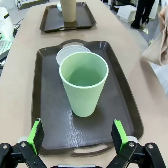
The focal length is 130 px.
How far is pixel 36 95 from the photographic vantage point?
13.81 inches

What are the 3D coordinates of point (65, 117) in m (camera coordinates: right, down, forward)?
(-0.049, 0.091, 0.333)

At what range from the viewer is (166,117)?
13.08 inches

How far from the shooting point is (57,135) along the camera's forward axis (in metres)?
0.303

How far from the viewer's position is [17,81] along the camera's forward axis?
40.9 cm

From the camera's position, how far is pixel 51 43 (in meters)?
0.523

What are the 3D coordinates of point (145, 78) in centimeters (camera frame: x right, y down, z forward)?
(21.7, -2.0, 41.6)

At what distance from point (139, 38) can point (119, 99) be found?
211.8cm

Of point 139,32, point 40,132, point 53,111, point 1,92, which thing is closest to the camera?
point 40,132

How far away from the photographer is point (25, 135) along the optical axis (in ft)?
0.999

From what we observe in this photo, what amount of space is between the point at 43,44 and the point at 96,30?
10.22 inches

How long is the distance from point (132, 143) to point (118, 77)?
32.5cm

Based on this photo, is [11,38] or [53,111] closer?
[53,111]

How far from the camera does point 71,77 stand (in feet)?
0.927

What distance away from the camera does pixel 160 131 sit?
0.309 metres

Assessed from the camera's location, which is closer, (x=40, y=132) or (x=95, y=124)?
(x=40, y=132)

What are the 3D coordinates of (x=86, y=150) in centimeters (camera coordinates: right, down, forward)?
(0.7, 16.2, 28.4)

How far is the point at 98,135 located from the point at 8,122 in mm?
265

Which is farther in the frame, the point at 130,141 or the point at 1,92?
the point at 1,92

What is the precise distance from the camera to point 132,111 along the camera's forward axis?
1.101 feet

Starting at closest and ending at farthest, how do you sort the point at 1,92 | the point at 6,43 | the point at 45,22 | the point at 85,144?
the point at 85,144, the point at 1,92, the point at 45,22, the point at 6,43

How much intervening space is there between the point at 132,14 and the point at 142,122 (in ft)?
8.479

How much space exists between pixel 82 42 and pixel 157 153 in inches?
18.35
